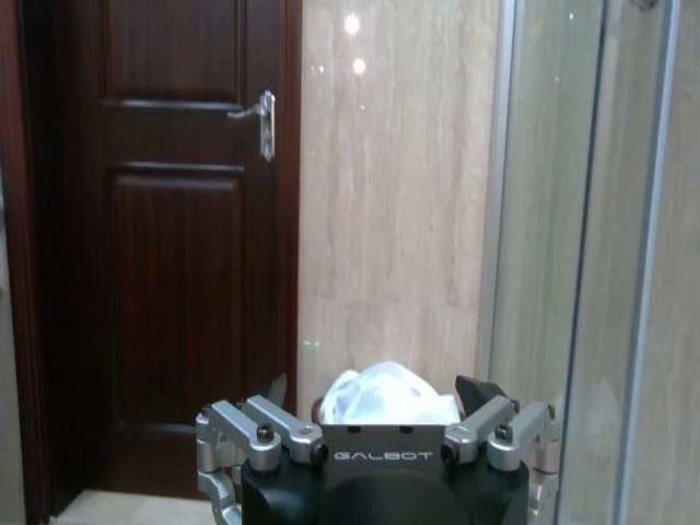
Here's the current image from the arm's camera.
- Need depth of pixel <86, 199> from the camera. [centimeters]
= 109.1
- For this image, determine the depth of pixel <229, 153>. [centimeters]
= 106.7
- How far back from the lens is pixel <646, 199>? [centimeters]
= 48.8
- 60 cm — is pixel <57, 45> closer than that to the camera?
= No
